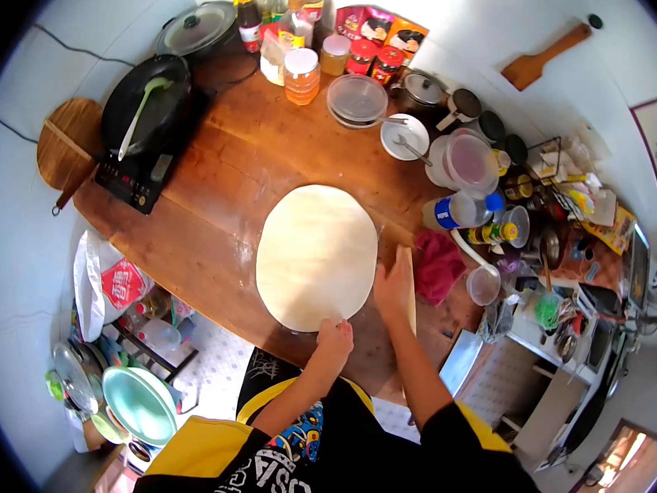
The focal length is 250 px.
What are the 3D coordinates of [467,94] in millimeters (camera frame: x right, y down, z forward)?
(338, -384, 475)

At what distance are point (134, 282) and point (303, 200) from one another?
765mm

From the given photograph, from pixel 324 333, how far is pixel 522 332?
0.72m

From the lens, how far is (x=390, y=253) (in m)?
0.61

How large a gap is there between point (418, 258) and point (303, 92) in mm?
498

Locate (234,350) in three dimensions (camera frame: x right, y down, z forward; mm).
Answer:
(-521, 565, 1234)

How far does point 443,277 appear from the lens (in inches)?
23.79

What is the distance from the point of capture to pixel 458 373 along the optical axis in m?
0.63

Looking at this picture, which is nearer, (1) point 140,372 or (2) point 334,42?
(2) point 334,42

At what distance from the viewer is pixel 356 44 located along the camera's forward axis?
1.537 ft

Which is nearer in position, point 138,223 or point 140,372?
point 138,223

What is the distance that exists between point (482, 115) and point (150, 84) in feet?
2.94

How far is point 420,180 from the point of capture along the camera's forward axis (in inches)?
23.88

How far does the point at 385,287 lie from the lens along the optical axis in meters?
0.50

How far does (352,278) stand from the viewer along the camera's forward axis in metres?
0.59

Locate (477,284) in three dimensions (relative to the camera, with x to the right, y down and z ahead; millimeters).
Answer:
(435, 112, 645)

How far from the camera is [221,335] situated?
1224 millimetres

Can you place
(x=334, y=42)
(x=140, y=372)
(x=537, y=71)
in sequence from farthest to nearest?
(x=140, y=372) → (x=334, y=42) → (x=537, y=71)

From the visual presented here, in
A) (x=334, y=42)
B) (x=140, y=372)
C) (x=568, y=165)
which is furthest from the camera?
(x=140, y=372)

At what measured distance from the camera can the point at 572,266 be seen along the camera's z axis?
1.563 feet

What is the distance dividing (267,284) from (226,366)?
966mm

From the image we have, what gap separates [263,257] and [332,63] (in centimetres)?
54.9
